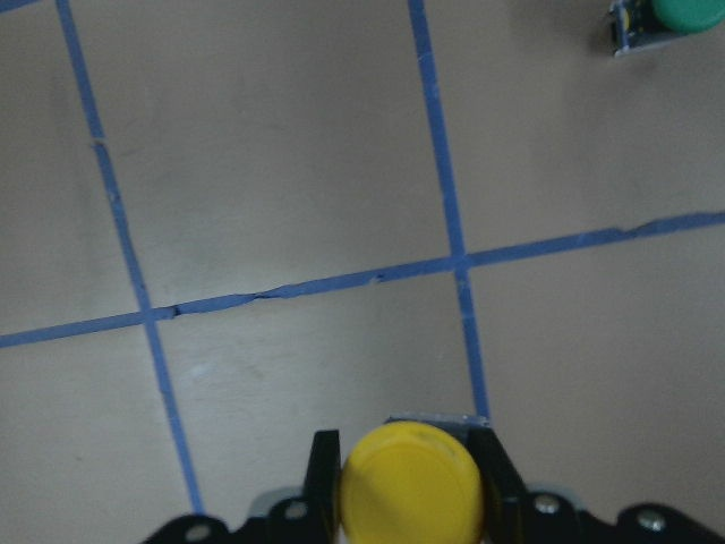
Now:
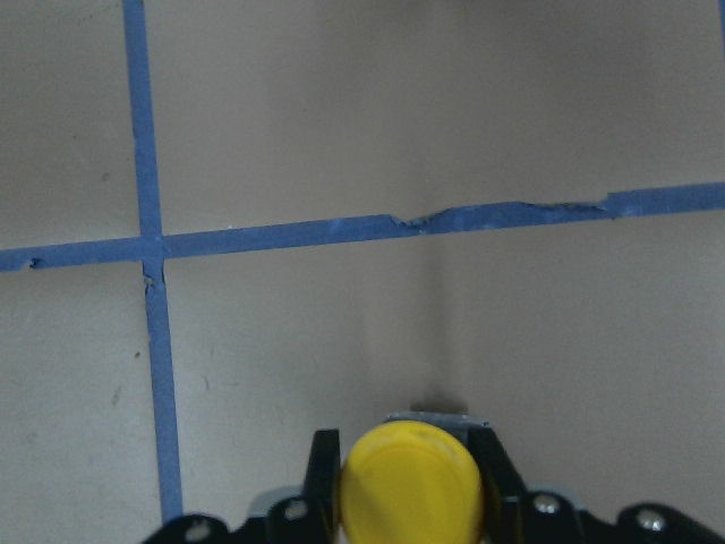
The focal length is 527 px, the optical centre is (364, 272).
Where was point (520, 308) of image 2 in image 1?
[699, 276]
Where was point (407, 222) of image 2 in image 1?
[627, 231]
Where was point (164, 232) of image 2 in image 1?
[467, 252]
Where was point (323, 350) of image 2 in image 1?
[577, 312]
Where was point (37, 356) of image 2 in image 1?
[386, 335]
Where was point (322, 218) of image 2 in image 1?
[573, 233]
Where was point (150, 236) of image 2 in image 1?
[457, 255]
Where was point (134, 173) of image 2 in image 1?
[443, 216]
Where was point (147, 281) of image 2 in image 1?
[458, 284]
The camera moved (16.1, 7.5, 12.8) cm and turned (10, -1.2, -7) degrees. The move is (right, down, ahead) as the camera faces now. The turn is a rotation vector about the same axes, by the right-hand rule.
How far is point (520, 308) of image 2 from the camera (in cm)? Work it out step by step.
In image 1: (699, 276)
Lens distortion: small
With the camera's turn undone = (699, 276) rotated by (-10, 1.2, 7) degrees = (714, 413)
Parallax in x = 714 - 520 = 194 px
Pixels from centre = 714 - 364 = 350 px
Depth = (focal length * move right - pixels from centre * move ahead) / parallax = (527 * 16.1 - 350 * 12.8) / 194 = (8484.7 - 4480) / 194 = 4004.7 / 194 = 20.6 cm
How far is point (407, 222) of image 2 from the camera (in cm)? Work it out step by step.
In image 1: (627, 231)
Lens distortion: small
With the camera's turn undone = (627, 231) rotated by (-10, 1.2, 7) degrees = (640, 357)
Parallax in x = 640 - 407 = 233 px
Pixels from centre = 640 - 364 = 276 px
Depth = (focal length * move right - pixels from centre * move ahead) / parallax = (527 * 16.1 - 276 * 12.8) / 233 = (8484.7 - 3532.8) / 233 = 4951.9 / 233 = 21.3 cm
